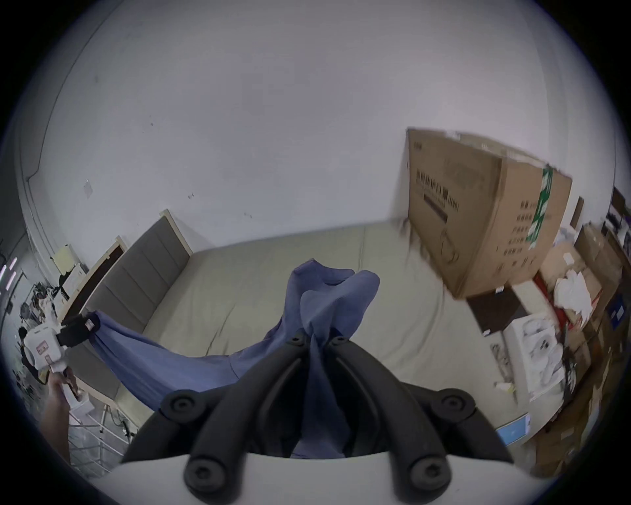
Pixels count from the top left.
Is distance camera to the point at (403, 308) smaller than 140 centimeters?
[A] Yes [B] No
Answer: [A] Yes
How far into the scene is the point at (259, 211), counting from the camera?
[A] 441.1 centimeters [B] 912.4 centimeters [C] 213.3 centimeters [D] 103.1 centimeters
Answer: [D] 103.1 centimeters
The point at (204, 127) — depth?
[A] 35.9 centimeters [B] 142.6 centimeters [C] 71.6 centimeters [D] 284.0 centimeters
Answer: [C] 71.6 centimeters
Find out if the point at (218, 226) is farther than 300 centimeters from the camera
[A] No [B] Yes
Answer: [A] No
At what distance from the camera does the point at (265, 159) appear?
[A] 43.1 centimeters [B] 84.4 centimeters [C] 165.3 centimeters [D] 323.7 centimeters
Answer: [B] 84.4 centimeters
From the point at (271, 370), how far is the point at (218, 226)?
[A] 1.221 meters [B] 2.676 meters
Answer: [A] 1.221 meters
